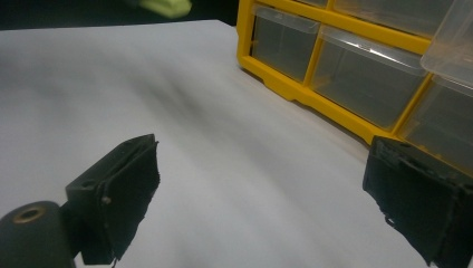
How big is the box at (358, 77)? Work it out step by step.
Real size: about 10.8 cm
Edge pixels: (317, 64), (411, 95)
Size in pixels = sqrt((411 - 317)^2 + (95 - 64)^2) = 99 px
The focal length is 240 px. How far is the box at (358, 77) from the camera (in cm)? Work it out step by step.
Distance = focal length * real size / size in pixels = 240 * 10.8 / 99 = 26.2 cm
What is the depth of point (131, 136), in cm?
24.8
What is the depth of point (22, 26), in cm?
45.0
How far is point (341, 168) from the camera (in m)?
0.245
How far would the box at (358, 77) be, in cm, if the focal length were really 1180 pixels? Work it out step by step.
Distance = focal length * real size / size in pixels = 1180 * 10.8 / 99 = 128.7 cm
